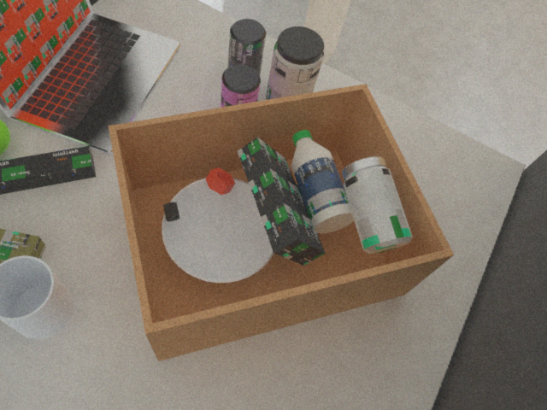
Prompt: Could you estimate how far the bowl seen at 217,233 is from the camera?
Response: Somewhere near 76.7 centimetres.

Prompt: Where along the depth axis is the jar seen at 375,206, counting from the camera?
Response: 62.6 centimetres from the camera.

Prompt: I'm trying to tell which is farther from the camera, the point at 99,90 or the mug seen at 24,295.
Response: The more distant is the point at 99,90.

